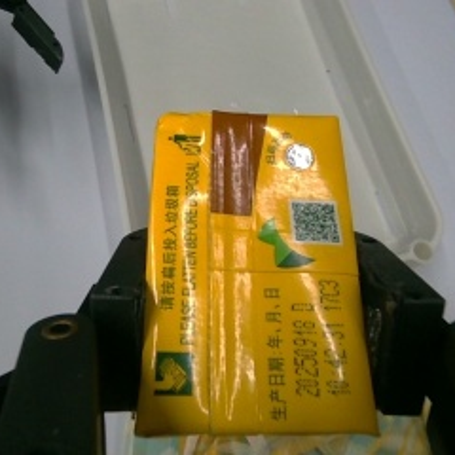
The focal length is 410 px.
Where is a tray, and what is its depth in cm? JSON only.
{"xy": [253, 55], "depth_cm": 36.0}
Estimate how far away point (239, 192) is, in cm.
8.7
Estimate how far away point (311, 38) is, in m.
0.368
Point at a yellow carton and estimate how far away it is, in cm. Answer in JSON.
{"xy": [254, 363], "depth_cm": 7.6}
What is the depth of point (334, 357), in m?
0.077
